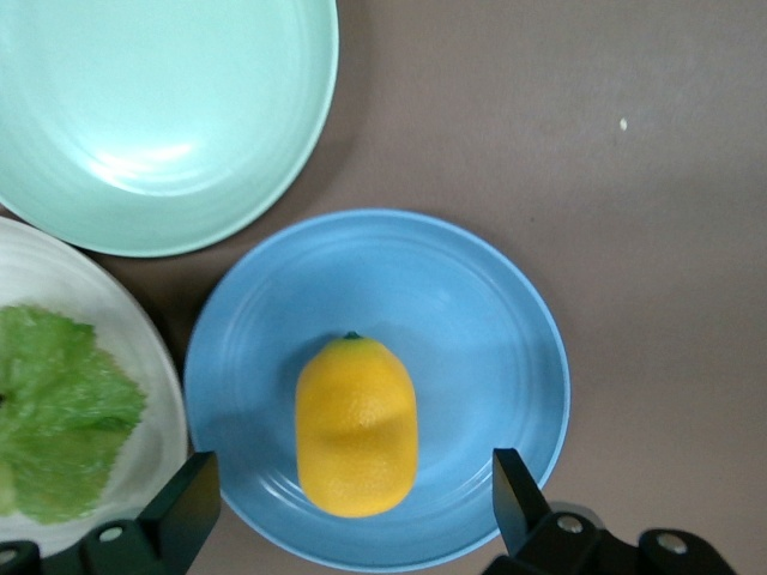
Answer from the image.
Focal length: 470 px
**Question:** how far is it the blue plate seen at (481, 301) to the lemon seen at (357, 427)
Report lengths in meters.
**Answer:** approx. 0.092 m

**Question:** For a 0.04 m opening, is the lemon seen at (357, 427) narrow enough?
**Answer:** no

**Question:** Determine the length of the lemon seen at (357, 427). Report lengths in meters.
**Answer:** approx. 0.080 m

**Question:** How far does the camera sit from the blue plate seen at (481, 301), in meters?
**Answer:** approx. 0.242 m

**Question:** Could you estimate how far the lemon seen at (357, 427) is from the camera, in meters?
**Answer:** approx. 0.200 m

